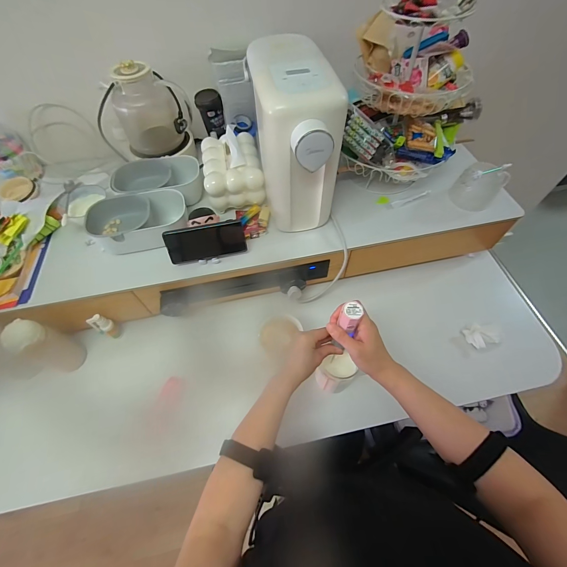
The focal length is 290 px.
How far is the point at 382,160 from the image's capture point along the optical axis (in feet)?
2.061

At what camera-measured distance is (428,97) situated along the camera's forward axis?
21.98 inches

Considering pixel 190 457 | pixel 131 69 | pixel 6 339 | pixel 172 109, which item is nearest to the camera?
pixel 6 339

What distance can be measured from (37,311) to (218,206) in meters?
0.446

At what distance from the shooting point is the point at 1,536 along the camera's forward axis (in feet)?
3.547

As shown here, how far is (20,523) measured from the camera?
1.101 m

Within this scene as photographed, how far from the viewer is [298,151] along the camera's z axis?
0.469 metres

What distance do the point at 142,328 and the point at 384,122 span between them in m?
0.807

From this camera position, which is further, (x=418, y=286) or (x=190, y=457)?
(x=190, y=457)

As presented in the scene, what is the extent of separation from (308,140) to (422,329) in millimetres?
532

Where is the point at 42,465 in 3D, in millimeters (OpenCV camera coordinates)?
(-575, 433, 690)

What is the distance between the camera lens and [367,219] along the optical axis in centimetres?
74.3

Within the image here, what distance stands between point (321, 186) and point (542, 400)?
4.879 ft

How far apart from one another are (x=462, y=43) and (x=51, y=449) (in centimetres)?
130.8

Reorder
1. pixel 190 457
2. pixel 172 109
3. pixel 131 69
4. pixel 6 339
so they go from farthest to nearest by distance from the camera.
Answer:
pixel 190 457 → pixel 172 109 → pixel 131 69 → pixel 6 339

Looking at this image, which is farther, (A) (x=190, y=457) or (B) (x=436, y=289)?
(A) (x=190, y=457)

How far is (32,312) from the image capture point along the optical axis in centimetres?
60.7

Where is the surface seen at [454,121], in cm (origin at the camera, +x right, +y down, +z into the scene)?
(41.0, -39.0, 69.4)

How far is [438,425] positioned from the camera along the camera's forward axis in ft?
1.246

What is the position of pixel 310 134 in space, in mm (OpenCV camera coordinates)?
(41, -233, 453)

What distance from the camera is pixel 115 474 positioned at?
0.760 metres

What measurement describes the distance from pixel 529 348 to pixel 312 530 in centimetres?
65.7
